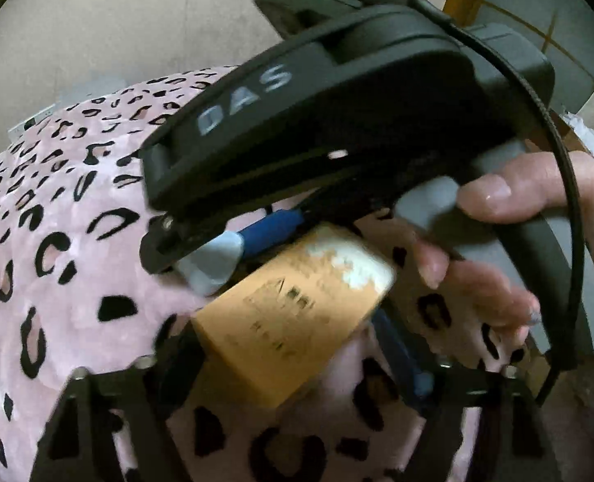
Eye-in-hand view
Which is more close to camera, pixel <149, 219> or pixel <346, 391>?
A: pixel <346, 391> B: pixel <149, 219>
Answer: A
In this picture, how far from the camera is pixel <490, 329>?
A: 43.8 centimeters B: 8.3 centimeters C: 25.1 centimeters D: 14.4 centimeters
Answer: D
What's the camera's distance to pixel <99, 123>?
A: 6.9 centimeters B: 22.5 centimeters C: 12.5 centimeters D: 40.5 centimeters
Answer: B
